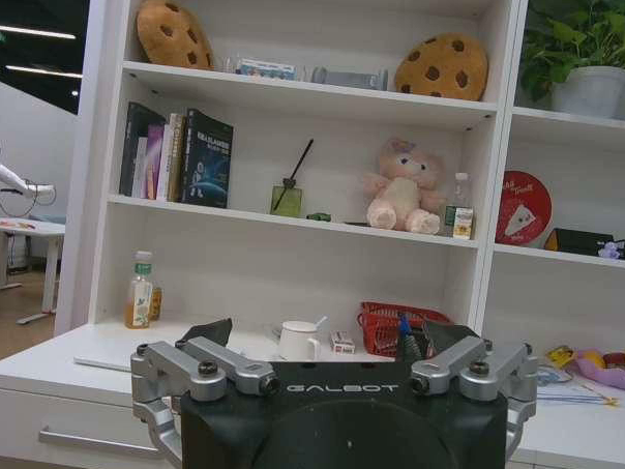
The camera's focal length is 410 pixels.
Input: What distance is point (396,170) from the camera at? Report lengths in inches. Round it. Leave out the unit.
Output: 46
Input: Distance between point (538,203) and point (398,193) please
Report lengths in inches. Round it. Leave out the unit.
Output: 16
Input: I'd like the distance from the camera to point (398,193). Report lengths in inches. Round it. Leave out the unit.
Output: 44
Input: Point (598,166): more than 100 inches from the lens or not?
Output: No
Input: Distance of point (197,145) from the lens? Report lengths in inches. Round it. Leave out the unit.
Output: 43
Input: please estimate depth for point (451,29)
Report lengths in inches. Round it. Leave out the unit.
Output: 48
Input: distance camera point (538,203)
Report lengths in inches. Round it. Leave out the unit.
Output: 46
